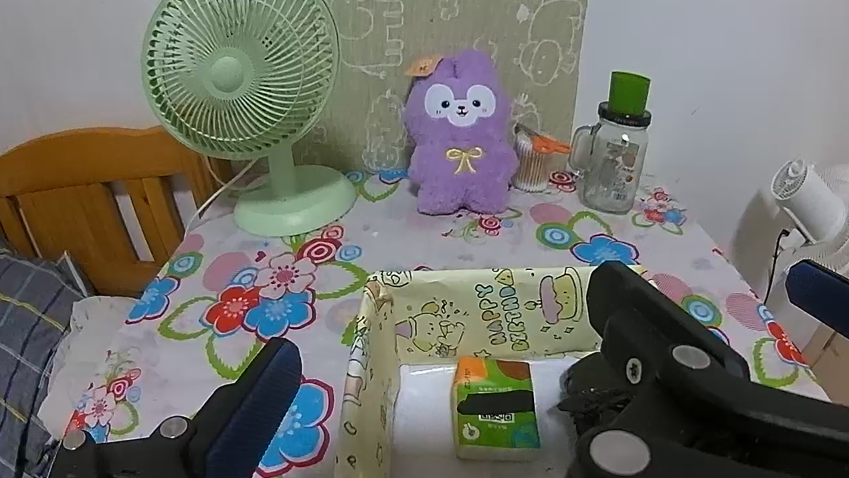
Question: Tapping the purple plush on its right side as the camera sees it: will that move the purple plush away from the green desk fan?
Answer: no

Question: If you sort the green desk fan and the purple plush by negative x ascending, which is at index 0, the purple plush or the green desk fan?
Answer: the purple plush

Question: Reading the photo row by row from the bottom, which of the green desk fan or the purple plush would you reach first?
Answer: the purple plush

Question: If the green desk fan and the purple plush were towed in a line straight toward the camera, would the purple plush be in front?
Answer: no

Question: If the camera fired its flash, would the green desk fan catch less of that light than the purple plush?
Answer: no

